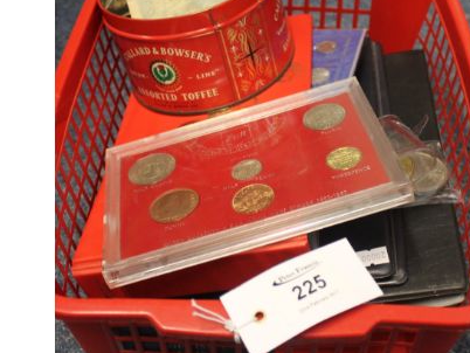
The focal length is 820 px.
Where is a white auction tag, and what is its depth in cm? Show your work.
Position in the image: (298, 296)
Edges: (234, 325), (364, 265)
Span in the image = √((364 − 234)² + (325 − 265)²) = 143 px
Physical span ≈ 7.6 cm
Distance = focal length × physical span ÷ span in the image = 820 × 7.6 ÷ 143 = 43.6 cm
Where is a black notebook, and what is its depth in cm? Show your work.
Position in the image: (409, 225)
Edges: (391, 54), (421, 302)
Span in the image = √((421 − 391)² + (302 − 54)²) = 250 px
Physical span ≈ 16.6 cm
Distance = focal length × physical span ÷ span in the image = 820 × 16.6 ÷ 250 = 54.4 cm
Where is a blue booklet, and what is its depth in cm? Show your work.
Position in the image: (336, 54)
Edges: (313, 87), (352, 29)
Span in the image = √((352 − 313)² + (87 − 29)²) = 70 px
Physical span ≈ 5.4 cm
Distance = focal length × physical span ÷ span in the image = 820 × 5.4 ÷ 70 = 63.3 cm
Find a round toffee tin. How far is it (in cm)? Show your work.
Position in the image: (204, 37)
Edges: (124, 61), (283, 9)
Span in the image = √((283 − 124)² + (61 − 9)²) = 167 px
Physical span ≈ 11.1 cm
Distance = focal length × physical span ÷ span in the image = 820 × 11.1 ÷ 167 = 54.5 cm
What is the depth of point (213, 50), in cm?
53.1
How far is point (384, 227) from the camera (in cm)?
53.1
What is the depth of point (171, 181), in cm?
51.9
